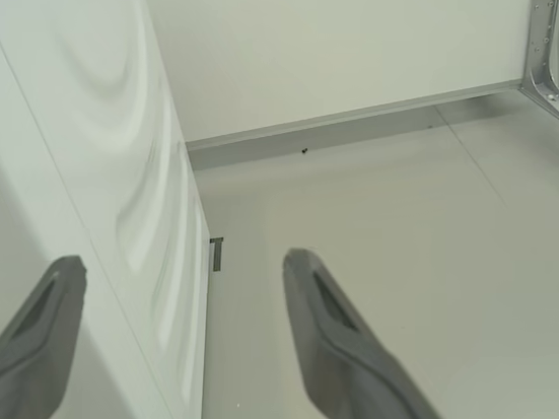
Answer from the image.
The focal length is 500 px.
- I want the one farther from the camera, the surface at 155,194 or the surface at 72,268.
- the surface at 155,194
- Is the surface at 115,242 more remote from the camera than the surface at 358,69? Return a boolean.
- false
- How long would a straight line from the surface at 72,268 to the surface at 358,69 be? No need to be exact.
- 777 mm
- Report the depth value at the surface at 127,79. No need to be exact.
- 435 mm
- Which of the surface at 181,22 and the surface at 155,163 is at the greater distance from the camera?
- the surface at 181,22
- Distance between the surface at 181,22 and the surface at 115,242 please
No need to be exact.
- 480 mm
